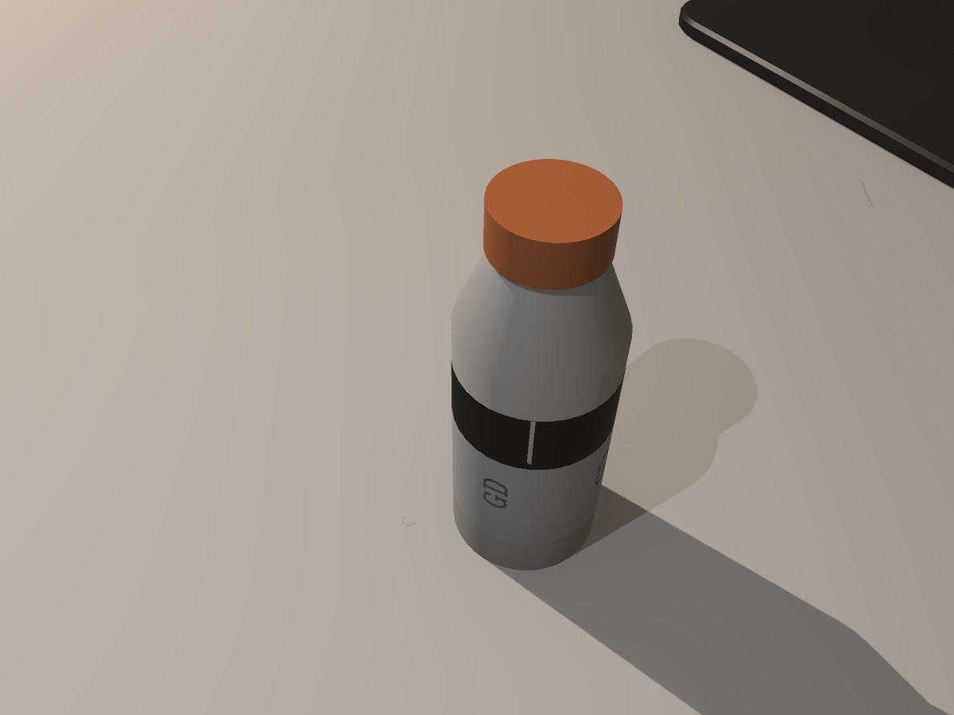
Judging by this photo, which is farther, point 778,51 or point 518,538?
point 778,51

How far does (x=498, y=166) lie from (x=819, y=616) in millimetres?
242

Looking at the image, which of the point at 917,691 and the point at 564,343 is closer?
the point at 564,343

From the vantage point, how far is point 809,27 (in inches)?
18.91

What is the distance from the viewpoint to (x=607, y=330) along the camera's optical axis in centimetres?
19.7

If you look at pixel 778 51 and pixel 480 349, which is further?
pixel 778 51

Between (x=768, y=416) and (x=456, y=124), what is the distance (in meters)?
0.217

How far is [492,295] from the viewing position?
0.634 feet

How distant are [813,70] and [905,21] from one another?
0.075 metres

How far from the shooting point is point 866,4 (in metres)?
0.501

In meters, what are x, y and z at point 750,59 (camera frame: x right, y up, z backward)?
(0.147, 0.161, -0.459)

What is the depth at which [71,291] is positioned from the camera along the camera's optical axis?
340 mm

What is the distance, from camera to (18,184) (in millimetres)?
387

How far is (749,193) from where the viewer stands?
390 millimetres

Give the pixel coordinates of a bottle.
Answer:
(537, 364)

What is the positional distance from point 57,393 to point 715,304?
0.817 ft

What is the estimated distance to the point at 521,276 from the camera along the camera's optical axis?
0.184 metres

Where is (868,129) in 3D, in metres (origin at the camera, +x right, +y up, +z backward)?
(0.191, 0.112, -0.417)
